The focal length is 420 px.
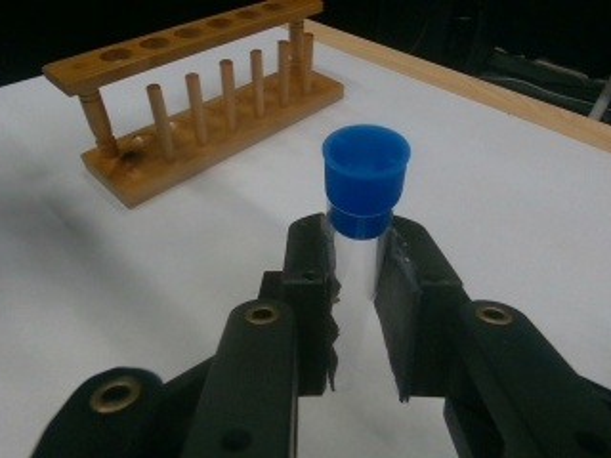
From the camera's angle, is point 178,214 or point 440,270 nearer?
point 440,270

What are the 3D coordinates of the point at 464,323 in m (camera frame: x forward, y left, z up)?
(0.069, -0.027, -0.016)

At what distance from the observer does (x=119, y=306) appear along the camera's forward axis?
241mm

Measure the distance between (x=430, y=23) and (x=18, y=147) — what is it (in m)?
1.43

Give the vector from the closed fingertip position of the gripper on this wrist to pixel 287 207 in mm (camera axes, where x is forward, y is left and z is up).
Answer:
(192, 24, 25)

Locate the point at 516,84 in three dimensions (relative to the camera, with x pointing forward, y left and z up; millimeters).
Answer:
(1802, -928, 635)

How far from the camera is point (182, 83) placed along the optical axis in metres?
0.44

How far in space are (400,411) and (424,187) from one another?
0.18 metres

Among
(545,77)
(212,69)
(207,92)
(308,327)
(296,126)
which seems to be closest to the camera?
(308,327)

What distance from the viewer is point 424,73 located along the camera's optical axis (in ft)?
1.68

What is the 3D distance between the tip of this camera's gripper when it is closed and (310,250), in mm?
28

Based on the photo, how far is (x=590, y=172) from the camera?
1.120 feet

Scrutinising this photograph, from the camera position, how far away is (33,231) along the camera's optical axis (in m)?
0.28

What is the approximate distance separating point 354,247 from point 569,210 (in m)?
0.29

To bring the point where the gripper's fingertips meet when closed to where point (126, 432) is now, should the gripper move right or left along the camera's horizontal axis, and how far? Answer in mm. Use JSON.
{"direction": "left", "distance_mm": 33}

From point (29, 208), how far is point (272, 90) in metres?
0.22

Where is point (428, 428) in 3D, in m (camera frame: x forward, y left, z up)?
(0.196, -0.059, -0.095)

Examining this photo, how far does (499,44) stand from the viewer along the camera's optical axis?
1.97 metres

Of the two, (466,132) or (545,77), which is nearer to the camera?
(466,132)

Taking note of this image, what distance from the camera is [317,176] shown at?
331 millimetres

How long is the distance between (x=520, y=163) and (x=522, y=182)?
27mm

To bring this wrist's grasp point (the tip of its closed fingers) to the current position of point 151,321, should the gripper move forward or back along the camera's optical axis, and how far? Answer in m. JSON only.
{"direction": "forward", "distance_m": 0.123}

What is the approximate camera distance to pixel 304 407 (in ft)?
0.66

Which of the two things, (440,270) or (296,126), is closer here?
(440,270)

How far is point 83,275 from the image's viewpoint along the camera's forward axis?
0.26 meters

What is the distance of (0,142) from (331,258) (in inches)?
15.13

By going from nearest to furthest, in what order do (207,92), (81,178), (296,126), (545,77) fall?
1. (81,178)
2. (296,126)
3. (207,92)
4. (545,77)
